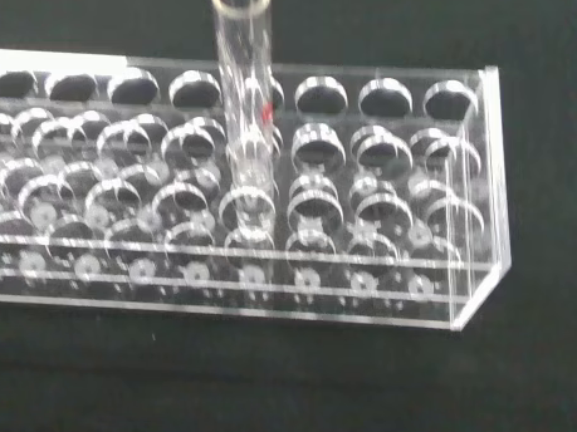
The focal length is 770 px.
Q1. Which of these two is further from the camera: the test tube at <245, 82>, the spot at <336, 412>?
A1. The spot at <336, 412>

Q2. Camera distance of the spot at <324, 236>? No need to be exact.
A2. 324 millimeters

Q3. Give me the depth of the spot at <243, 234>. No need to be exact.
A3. 313 millimeters

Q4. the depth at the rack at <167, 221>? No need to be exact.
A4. 322 millimeters

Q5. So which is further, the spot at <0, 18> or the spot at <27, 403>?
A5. The spot at <0, 18>

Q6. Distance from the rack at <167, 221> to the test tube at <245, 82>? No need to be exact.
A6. 102 millimeters

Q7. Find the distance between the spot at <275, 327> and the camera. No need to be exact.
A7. 326 millimeters

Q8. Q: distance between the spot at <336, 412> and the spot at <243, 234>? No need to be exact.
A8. 81 millimeters

